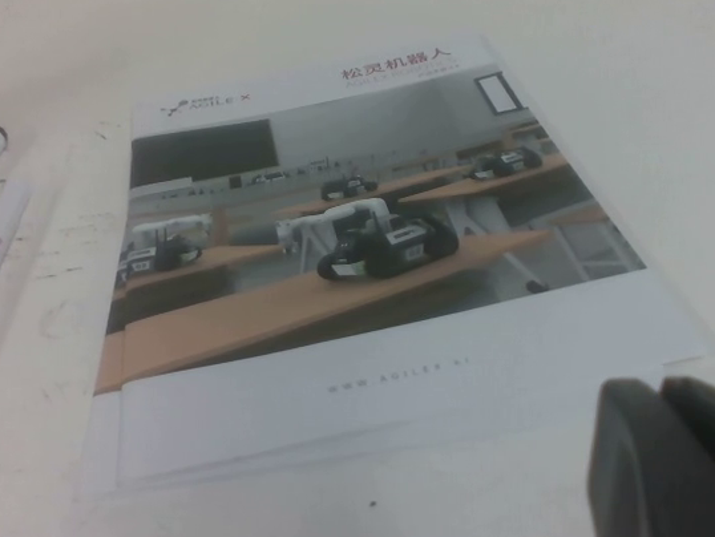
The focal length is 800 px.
Operator: Could you estimate how far the surface at column 213, row 273 is from the camera? Reply in plain English.
Robot: 35.8 cm.
Operator: Along the viewing direction, how far away is the surface at column 647, row 374? Reply in plain English.
Robot: Roughly 28.3 cm from the viewpoint.
Operator: Which lies at the greater depth: the surface at column 250, row 426 or the surface at column 625, row 192? Reply in plain English.
Robot: That would be the surface at column 625, row 192.
Operator: Please tell me whether the surface at column 20, row 386 or the surface at column 181, row 468 is farther from the camera. Reply in plain English.
Robot: The surface at column 20, row 386 is deeper.
Operator: Distance from the surface at column 181, row 468 to the surface at column 20, row 386? Reply in plain English.
Robot: That's roughly 8.8 cm.
Operator: What distance separates the surface at column 275, row 342 from the camera? Reply in plain English.
Robot: I'd say 31.9 cm.
